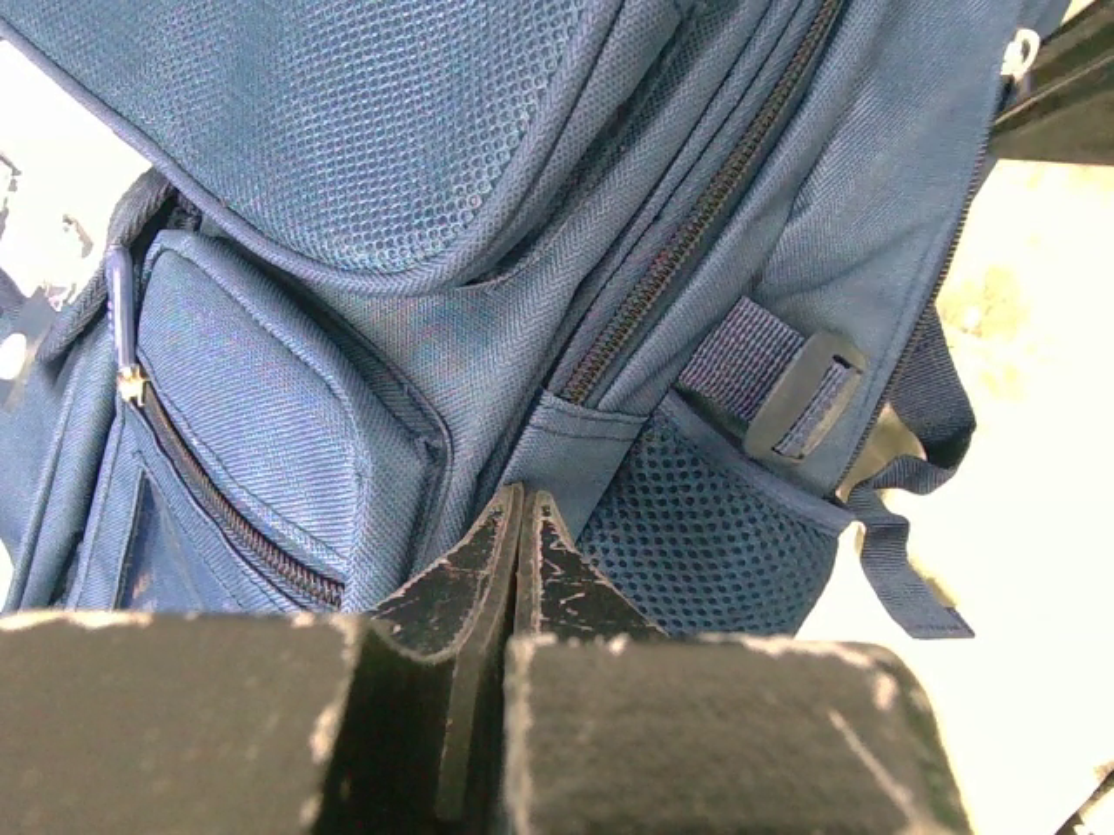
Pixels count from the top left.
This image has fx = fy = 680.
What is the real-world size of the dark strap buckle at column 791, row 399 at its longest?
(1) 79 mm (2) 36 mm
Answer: 2
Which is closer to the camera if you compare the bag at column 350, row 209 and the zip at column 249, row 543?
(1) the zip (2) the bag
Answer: 2
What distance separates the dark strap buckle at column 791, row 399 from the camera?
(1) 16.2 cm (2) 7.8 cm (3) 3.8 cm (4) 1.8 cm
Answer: 1
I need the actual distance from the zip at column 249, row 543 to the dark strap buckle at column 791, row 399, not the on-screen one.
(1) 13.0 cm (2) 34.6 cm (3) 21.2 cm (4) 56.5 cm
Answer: 1
